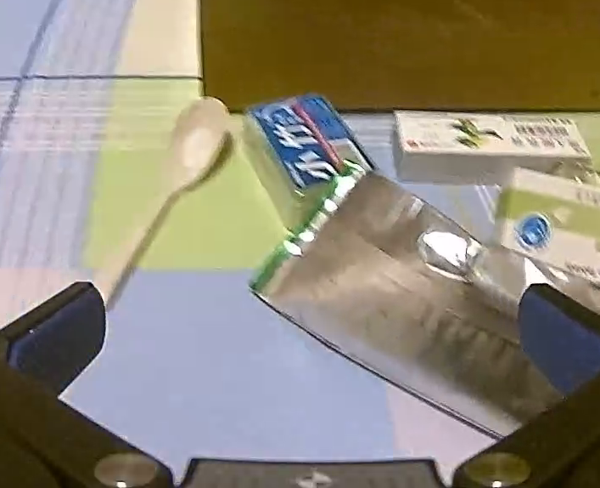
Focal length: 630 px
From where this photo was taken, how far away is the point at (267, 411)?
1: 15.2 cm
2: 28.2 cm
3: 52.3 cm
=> 2: 28.2 cm
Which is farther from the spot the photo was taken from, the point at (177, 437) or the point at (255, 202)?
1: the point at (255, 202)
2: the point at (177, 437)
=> 1: the point at (255, 202)
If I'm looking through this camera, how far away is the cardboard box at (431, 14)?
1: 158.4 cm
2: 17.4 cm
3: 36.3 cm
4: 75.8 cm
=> 3: 36.3 cm
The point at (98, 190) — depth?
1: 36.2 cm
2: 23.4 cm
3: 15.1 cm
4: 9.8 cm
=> 1: 36.2 cm
